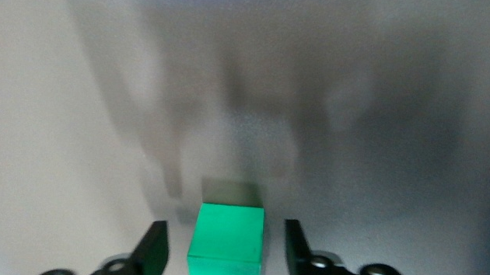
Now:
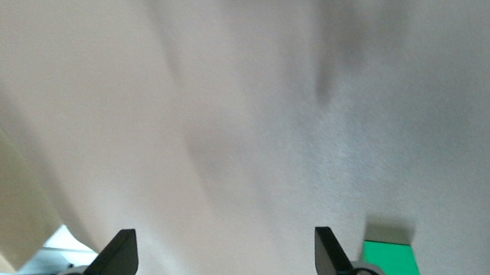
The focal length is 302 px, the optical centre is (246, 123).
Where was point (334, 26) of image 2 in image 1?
out of view
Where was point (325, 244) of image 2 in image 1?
on the gripper
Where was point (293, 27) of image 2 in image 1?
out of view
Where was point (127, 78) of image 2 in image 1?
out of view
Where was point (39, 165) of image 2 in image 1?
out of view
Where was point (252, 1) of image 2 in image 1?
out of view
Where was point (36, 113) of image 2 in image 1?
out of view
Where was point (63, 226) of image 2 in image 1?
out of view
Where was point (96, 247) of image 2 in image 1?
out of view
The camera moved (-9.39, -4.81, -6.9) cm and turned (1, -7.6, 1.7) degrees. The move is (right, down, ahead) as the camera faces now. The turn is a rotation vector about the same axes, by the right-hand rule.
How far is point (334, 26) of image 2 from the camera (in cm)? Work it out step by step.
In image 1: out of view, so can't triangulate
Depth: about 16.4 cm
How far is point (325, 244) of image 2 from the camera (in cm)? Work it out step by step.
In image 1: it moves with the camera, so can't triangulate
Depth: about 12.9 cm
